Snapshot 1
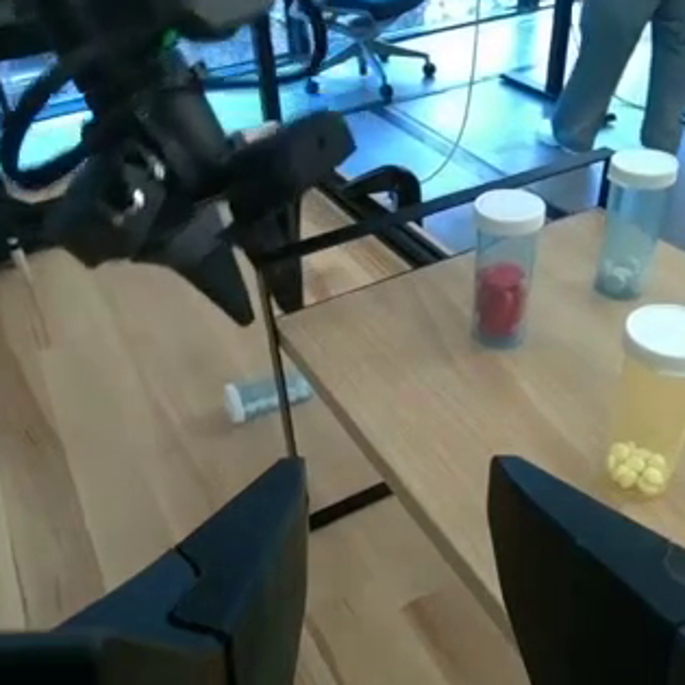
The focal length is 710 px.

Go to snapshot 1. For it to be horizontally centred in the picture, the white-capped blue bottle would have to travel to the left.
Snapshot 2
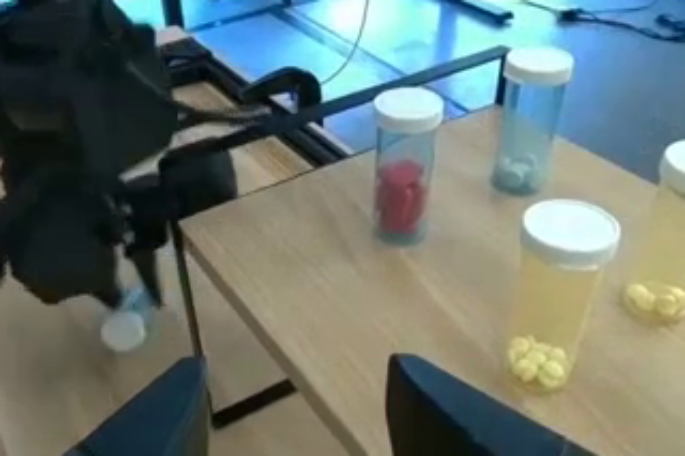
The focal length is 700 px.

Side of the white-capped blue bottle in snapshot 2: right.
